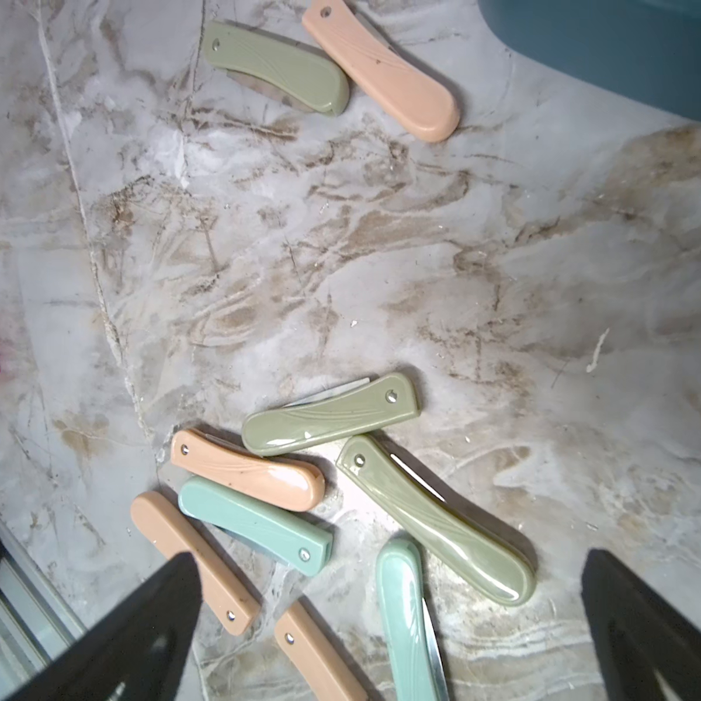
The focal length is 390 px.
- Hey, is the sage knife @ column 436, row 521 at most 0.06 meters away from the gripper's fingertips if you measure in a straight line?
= No
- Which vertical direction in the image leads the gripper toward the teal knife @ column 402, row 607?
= down
